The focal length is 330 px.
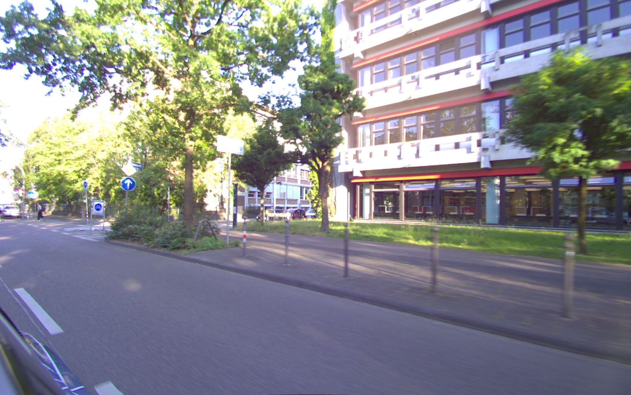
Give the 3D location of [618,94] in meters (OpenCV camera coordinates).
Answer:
(7.92, -2.55, 8.45)

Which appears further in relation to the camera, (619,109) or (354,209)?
(354,209)

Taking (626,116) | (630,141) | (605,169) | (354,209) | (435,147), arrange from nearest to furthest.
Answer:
(626,116)
(630,141)
(605,169)
(435,147)
(354,209)

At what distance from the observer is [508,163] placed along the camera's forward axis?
17.7 m

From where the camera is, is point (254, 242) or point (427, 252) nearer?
point (427, 252)

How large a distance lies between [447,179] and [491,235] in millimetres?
7981

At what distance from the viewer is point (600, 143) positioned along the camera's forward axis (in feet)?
28.8

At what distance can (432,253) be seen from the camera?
379 inches

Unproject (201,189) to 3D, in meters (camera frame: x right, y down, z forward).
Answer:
(-11.05, -0.68, 33.18)

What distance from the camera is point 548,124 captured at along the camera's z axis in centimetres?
863

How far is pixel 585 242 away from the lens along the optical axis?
11.2m

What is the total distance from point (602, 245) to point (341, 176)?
16682mm

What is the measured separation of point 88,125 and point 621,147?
4255 centimetres

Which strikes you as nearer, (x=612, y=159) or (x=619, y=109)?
(x=619, y=109)

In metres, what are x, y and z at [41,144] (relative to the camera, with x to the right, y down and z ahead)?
(-33.39, -6.30, 40.76)

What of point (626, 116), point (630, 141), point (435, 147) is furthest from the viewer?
point (435, 147)

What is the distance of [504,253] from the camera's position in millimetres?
9515

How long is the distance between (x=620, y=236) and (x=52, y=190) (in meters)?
46.1

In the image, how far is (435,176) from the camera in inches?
801

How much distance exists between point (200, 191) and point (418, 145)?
2200 cm

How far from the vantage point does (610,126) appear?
903 cm

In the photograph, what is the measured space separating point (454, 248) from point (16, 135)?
177 ft

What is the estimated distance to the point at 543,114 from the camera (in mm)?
9764
